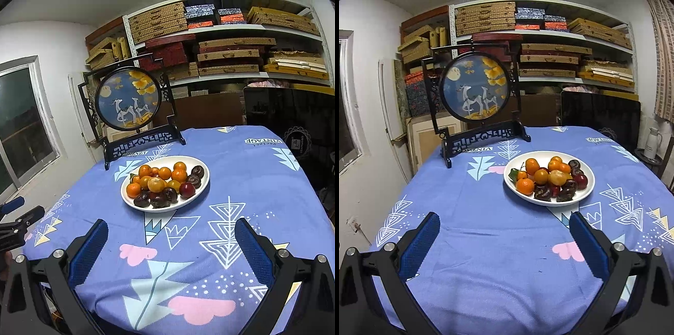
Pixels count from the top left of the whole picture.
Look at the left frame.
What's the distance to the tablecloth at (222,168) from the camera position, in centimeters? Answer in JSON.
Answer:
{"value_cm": 49.1}
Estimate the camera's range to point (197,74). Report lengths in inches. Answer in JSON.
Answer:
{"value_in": 47.3}
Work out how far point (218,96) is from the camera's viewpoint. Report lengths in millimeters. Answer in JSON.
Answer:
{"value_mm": 1233}
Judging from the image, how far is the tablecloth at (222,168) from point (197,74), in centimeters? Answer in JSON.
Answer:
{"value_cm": 108.9}
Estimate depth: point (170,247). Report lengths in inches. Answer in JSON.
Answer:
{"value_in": 11.2}
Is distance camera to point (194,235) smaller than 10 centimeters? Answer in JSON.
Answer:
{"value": false}
